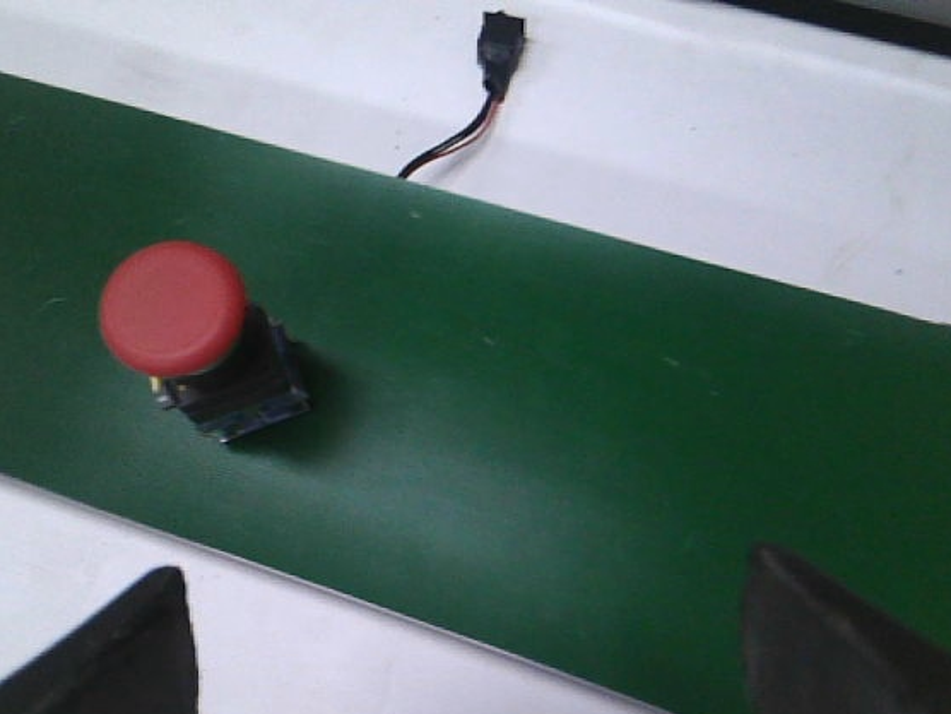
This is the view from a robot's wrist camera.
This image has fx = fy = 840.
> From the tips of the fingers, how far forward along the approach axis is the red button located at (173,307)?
4.1 inches.
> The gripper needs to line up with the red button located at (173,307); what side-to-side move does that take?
Left: 2.9 inches.
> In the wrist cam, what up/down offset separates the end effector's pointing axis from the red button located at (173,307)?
Up: 0.7 inches.
